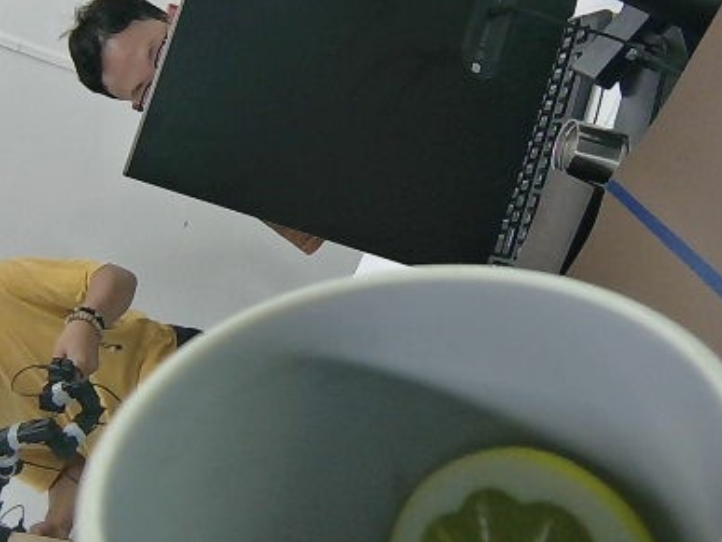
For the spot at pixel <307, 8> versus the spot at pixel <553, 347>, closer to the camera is the spot at pixel <553, 347>.
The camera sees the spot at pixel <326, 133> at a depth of twenty-seven inches.
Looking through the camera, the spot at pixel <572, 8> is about twenty-nine inches away.
